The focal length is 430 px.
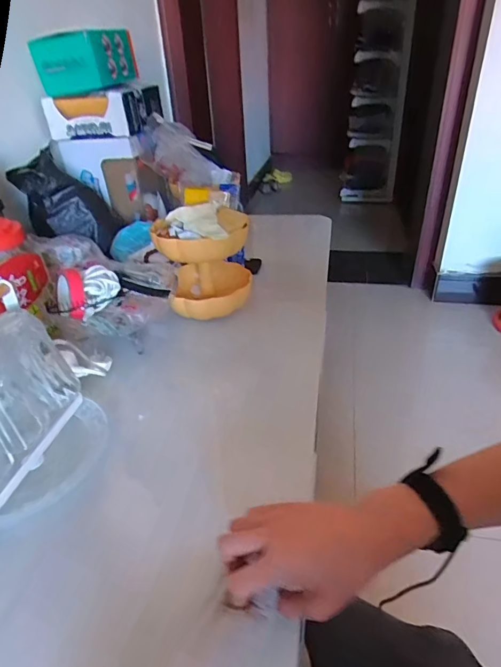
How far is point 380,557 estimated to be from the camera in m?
0.33

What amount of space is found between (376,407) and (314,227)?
2.909ft

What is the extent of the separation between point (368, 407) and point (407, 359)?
0.28 metres

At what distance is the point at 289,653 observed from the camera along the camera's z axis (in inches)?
17.81

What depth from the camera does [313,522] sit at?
1.146 feet

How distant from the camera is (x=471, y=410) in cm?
177.8

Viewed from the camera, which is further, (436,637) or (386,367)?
(386,367)

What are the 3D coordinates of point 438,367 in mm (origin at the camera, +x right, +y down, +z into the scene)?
(817, 150, 1852)

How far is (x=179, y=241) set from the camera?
731mm

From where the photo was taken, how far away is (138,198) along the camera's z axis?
1.21 metres

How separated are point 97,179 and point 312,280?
66.7 cm

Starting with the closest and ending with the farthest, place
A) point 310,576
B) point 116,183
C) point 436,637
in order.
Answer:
1. point 310,576
2. point 436,637
3. point 116,183

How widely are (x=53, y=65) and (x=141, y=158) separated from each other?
11.51 inches

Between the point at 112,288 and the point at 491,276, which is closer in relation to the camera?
the point at 112,288

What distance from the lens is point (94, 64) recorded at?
98.5cm

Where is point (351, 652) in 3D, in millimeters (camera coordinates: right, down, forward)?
(138, 436, 581)

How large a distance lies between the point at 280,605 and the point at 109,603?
22.1cm

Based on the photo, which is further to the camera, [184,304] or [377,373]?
[377,373]

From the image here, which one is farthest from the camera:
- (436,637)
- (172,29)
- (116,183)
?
(172,29)

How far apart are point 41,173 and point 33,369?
1.903ft

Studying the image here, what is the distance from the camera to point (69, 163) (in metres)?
1.12

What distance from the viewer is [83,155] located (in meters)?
1.10

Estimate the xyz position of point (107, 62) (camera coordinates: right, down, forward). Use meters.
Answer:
(-0.343, -0.651, 1.023)
